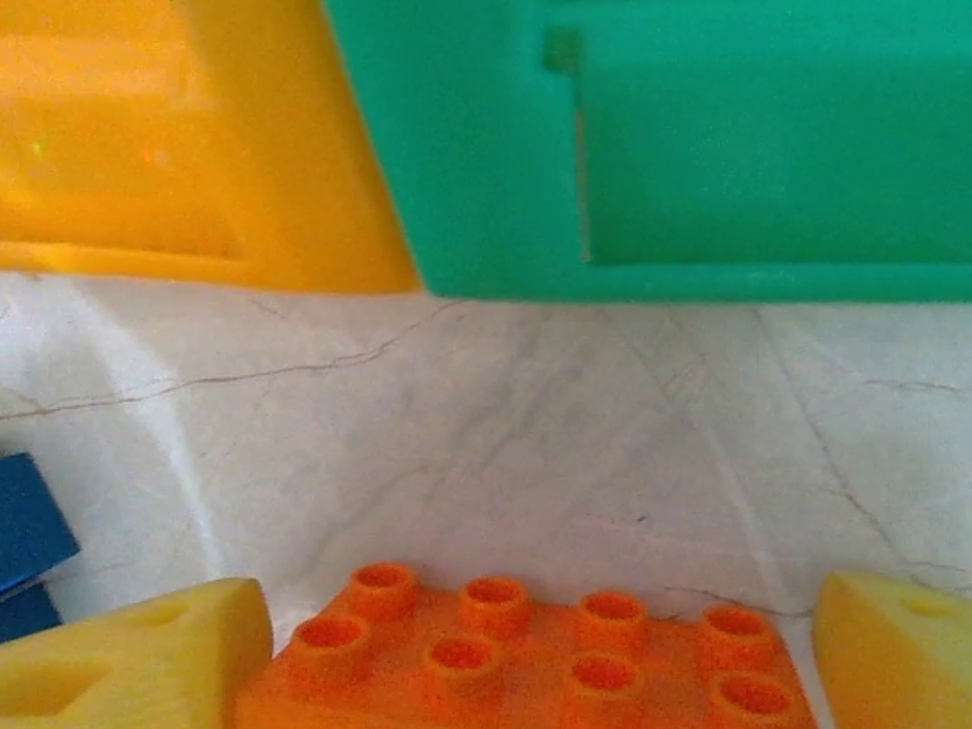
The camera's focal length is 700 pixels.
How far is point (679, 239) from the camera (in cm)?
5.7
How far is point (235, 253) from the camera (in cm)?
6.7
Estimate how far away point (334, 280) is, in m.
0.068
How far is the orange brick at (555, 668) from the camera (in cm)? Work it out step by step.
Physical size ~ 6.2 cm
Endpoints: (269, 668), (791, 668)
Size in the image = 791 - 269 = 522 px
Depth = focal length * physical size / size in the image = 700 * 6.2 / 522 = 8.3 cm
